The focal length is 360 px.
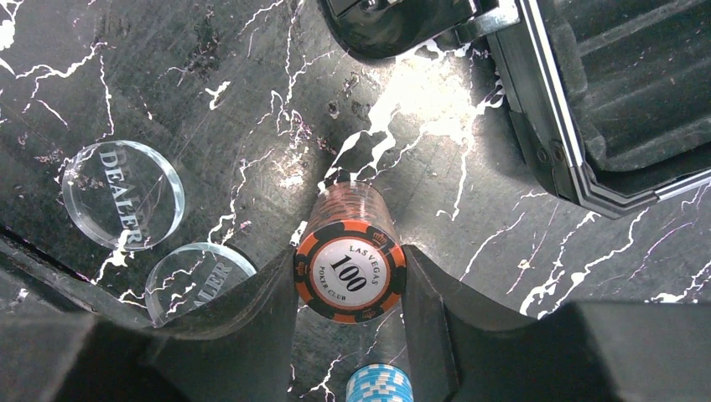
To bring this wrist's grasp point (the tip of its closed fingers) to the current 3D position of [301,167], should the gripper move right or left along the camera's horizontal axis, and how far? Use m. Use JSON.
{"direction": "left", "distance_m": 0.026}

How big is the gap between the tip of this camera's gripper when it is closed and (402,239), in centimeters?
5.4

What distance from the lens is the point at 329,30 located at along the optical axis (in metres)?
0.17

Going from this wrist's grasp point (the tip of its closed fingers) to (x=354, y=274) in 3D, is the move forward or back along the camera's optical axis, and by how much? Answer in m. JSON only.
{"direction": "back", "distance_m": 0.022}

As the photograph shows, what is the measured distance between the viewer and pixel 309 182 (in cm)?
18.8

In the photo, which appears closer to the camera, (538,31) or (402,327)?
(538,31)

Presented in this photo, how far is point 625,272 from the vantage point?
0.656 ft

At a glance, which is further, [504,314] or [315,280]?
[315,280]

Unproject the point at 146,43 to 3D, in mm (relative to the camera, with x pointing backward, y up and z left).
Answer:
(-170, 76, 99)

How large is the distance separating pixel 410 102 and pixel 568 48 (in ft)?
0.23

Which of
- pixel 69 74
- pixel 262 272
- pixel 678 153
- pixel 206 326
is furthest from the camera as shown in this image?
pixel 69 74

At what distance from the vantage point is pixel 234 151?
0.601ft

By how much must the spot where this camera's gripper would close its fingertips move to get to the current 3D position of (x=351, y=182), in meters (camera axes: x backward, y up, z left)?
(-0.037, 0.031, 0.000)

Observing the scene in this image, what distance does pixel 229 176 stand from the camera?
0.19 meters

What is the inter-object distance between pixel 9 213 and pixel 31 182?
2.4 cm

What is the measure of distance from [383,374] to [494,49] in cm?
17.8

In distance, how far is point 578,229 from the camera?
193mm

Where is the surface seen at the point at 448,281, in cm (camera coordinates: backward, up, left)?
(-9.9, -2.1, -2.5)

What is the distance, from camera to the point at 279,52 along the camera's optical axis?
17.0 cm

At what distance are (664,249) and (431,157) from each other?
0.458ft

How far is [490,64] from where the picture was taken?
0.561 feet

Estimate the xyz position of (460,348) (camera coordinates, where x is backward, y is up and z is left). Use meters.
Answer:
(-0.065, -0.026, -0.019)

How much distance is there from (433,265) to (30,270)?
0.23 metres

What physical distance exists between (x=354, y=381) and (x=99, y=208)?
169 millimetres

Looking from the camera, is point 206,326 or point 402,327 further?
point 402,327

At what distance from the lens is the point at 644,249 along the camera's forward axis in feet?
0.64

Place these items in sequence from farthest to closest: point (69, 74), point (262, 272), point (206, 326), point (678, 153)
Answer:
point (69, 74)
point (678, 153)
point (262, 272)
point (206, 326)
